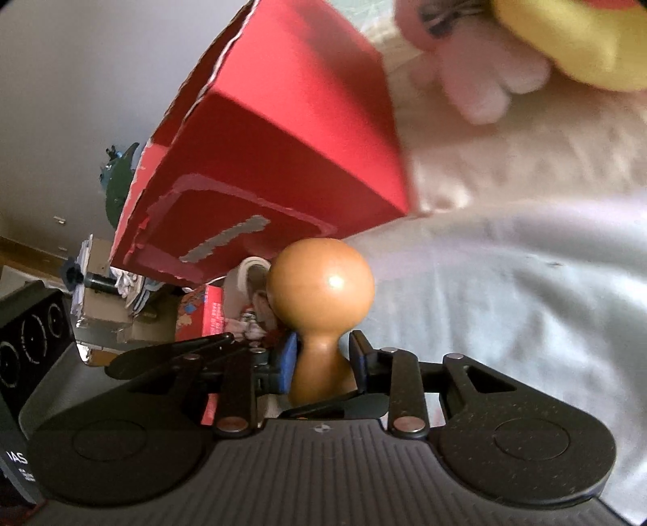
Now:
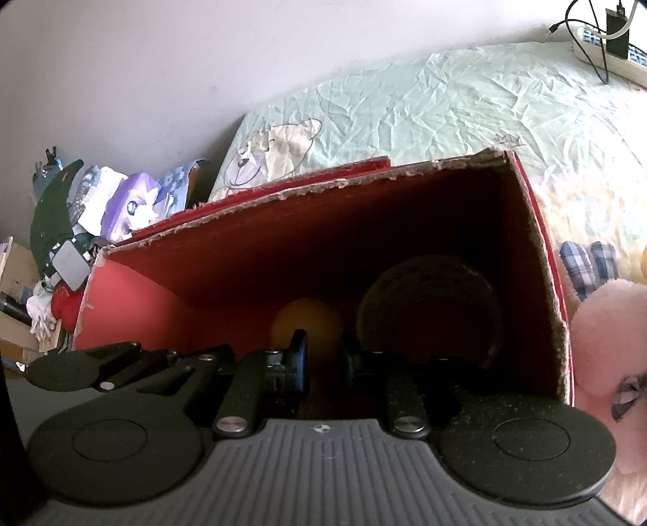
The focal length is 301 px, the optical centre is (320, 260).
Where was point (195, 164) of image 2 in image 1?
hidden
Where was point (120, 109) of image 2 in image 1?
[156, 94]
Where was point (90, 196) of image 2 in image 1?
hidden
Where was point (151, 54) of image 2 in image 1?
[165, 47]
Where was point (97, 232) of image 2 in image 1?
hidden
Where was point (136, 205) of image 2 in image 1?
hidden
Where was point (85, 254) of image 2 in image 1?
hidden
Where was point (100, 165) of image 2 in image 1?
hidden
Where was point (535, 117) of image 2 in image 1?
out of view
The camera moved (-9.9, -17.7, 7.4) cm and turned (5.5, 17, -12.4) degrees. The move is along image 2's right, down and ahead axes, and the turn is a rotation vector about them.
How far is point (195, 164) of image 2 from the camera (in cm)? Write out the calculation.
In image 1: hidden, so can't triangulate
Estimated depth ≈ 47.7 cm
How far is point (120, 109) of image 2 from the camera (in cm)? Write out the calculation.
In image 1: (156, 94)
Lens distortion: too large to triangulate
Estimated depth ≈ 43.5 cm
